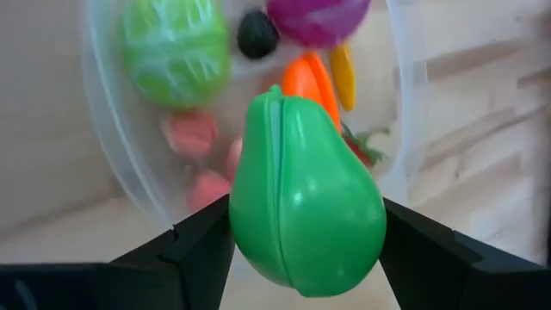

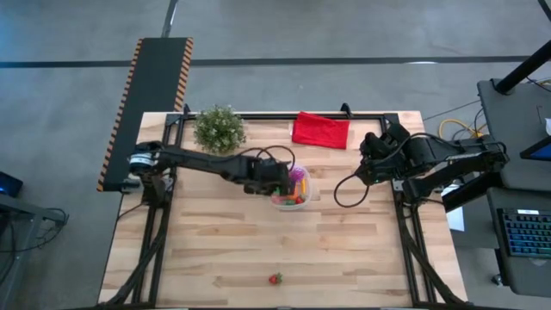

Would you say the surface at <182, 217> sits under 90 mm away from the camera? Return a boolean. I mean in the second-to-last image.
False

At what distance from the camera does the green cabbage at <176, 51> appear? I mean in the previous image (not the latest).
Approximately 113 mm.

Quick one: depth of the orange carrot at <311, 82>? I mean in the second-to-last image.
Approximately 162 mm.

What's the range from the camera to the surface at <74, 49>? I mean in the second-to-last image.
Approximately 135 mm.

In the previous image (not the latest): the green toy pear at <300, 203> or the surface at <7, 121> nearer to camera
The green toy pear at <300, 203>.

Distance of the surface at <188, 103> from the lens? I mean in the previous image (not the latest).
Approximately 126 mm.

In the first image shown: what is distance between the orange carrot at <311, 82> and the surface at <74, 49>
Approximately 122 mm.

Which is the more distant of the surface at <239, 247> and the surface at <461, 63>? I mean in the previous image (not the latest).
The surface at <461, 63>.

